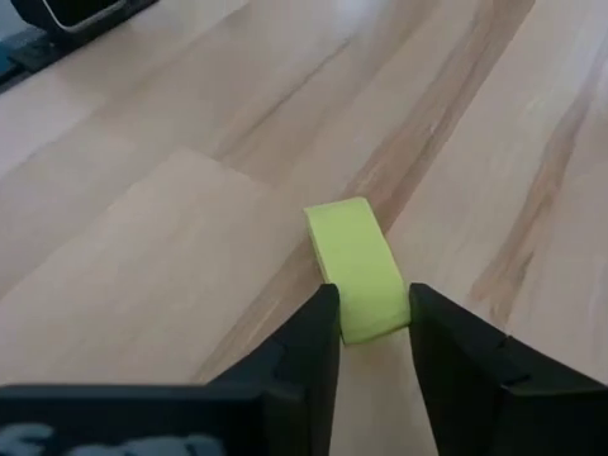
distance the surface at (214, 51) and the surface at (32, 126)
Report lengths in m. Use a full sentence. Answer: From the surface at (214, 51) to the surface at (32, 126) it is 0.089 m.
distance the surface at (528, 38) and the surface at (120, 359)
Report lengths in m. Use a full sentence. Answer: From the surface at (528, 38) to the surface at (120, 359) it is 0.236 m.
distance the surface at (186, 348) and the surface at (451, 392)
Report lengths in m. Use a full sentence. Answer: From the surface at (186, 348) to the surface at (451, 392) it is 0.080 m.
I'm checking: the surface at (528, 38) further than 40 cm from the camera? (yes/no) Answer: no
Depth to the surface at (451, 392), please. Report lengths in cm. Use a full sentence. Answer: The z-distance from the camera to the surface at (451, 392) is 7.4 cm.
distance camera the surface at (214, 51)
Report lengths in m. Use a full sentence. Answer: Looking through the camera, the surface at (214, 51) is about 0.210 m away.
